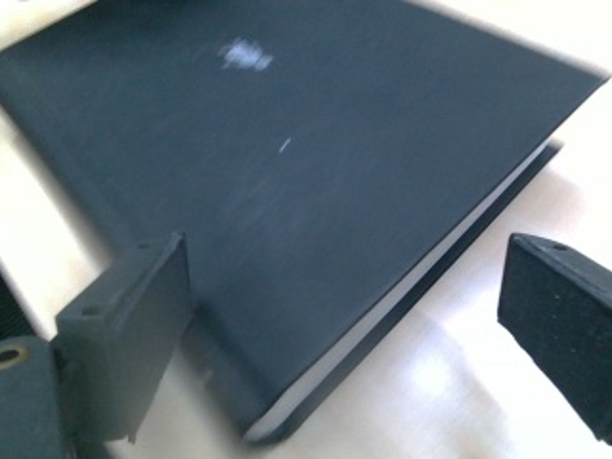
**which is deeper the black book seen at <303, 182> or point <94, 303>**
the black book seen at <303, 182>

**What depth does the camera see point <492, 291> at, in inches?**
roughly 5.3 inches

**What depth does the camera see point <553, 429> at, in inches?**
roughly 4.4 inches

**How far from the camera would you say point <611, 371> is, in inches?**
roughly 2.5 inches

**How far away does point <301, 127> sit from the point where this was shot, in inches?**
roughly 5.3 inches

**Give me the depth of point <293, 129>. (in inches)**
roughly 5.3 inches

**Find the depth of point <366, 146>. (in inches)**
roughly 4.9 inches

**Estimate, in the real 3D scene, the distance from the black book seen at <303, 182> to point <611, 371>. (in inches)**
roughly 3.3 inches

